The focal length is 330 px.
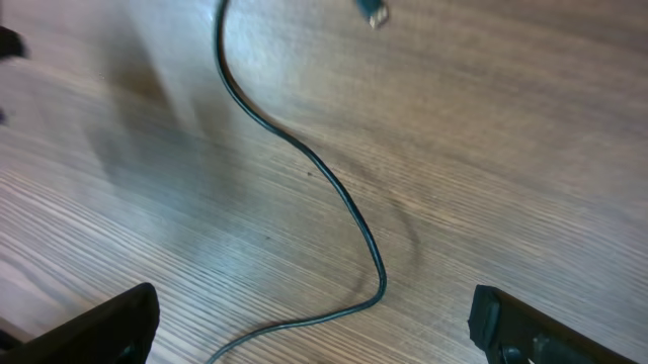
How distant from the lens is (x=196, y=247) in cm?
32.3

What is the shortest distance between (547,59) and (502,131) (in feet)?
0.18

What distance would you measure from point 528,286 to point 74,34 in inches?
18.23

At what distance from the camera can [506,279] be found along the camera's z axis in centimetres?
24.8

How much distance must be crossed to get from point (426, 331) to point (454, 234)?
0.09 m

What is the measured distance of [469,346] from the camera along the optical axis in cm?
26.5

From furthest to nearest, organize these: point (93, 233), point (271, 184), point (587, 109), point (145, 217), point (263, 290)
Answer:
point (93, 233) → point (145, 217) → point (263, 290) → point (271, 184) → point (587, 109)

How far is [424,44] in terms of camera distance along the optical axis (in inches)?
9.28

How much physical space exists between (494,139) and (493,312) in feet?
0.59

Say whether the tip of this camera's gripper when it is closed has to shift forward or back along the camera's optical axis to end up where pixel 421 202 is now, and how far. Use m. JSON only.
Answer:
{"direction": "forward", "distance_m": 0.161}

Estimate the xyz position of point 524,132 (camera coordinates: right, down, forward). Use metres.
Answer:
(0.143, -0.034, 0.228)

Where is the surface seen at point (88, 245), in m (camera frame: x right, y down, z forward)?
(-0.260, 0.072, 0.364)

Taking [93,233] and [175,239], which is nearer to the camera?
[175,239]

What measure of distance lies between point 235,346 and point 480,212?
0.872ft

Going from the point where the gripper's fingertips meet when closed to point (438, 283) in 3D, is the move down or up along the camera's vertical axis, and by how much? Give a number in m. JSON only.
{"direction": "down", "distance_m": 0.048}

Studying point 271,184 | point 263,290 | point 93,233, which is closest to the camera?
point 271,184

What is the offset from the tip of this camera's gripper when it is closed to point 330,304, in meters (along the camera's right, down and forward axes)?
(0.009, 0.076, 0.199)

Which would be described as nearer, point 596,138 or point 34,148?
point 596,138

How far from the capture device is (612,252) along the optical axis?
226 mm

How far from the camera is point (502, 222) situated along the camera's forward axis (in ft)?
0.80

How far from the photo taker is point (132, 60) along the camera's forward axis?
1.005ft

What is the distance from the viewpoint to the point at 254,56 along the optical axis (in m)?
0.27

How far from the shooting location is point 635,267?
0.22 meters

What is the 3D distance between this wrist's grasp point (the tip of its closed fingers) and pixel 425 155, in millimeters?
182

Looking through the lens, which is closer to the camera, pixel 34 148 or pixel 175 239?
pixel 175 239

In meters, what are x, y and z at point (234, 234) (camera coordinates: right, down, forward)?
(-0.081, 0.050, 0.308)

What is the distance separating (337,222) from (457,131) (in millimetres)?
118
